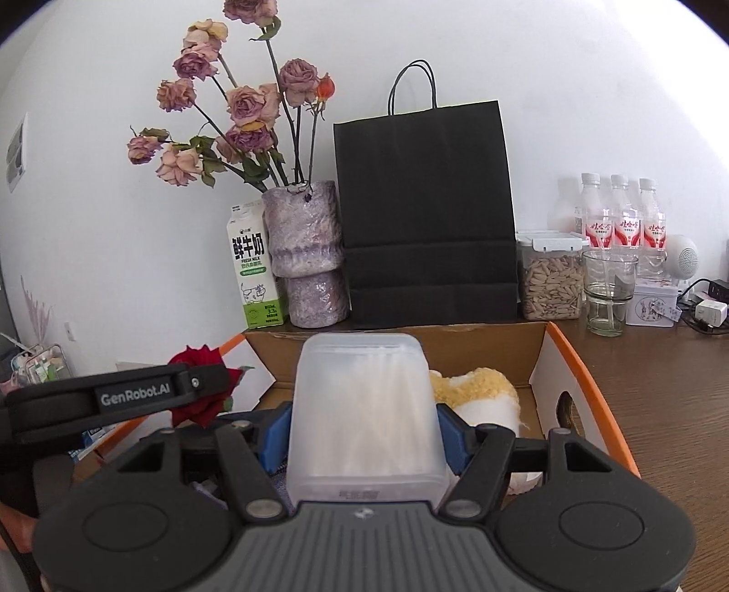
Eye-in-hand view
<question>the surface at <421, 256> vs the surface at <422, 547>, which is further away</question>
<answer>Of the surface at <421, 256> and the surface at <422, 547>, the more remote from the camera is the surface at <421, 256>.</answer>
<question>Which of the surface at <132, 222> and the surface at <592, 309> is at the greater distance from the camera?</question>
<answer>Of the surface at <132, 222> and the surface at <592, 309>, the more distant from the viewpoint is the surface at <132, 222>.</answer>
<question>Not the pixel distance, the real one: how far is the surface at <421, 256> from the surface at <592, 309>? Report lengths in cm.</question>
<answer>The direct distance between the surface at <421, 256> and the surface at <592, 309> works out to 26.7 cm.</answer>
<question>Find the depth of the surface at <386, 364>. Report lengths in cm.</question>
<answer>Looking through the camera, the surface at <386, 364> is about 13.1 cm away.</answer>
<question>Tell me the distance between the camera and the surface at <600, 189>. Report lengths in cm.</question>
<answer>Along the camera's viewing axis, the surface at <600, 189> is 42.8 cm out.</answer>
